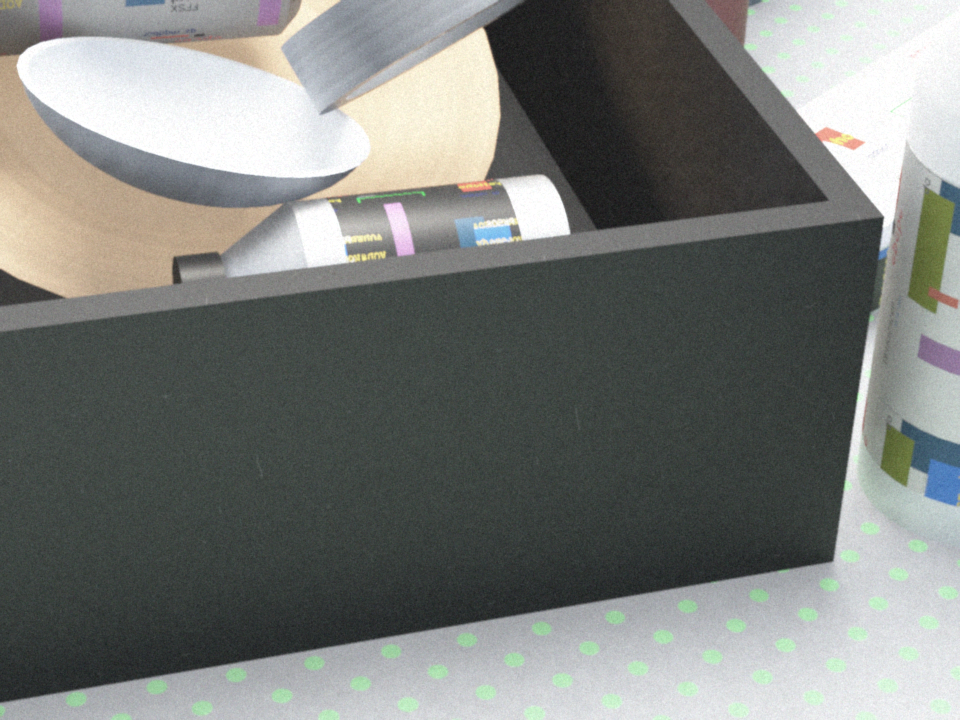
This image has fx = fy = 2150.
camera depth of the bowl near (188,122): 71.1 centimeters.
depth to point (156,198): 72.9 centimeters.
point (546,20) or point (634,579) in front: Point (634,579).
